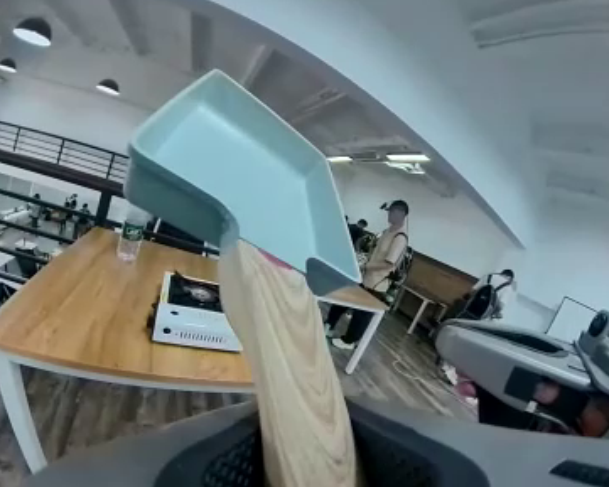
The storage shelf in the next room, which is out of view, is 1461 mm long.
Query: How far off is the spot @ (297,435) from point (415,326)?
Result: approximately 4.67 m
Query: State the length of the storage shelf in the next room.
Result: The storage shelf is 1461 mm long.
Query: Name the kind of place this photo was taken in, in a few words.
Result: A large indoor workspace.
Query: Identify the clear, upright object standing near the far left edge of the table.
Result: It is a clear plastic bottle with a green label.
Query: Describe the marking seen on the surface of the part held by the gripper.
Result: It has a streaky wood-grain pattern.
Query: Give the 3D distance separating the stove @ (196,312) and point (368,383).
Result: approximately 2.00 m
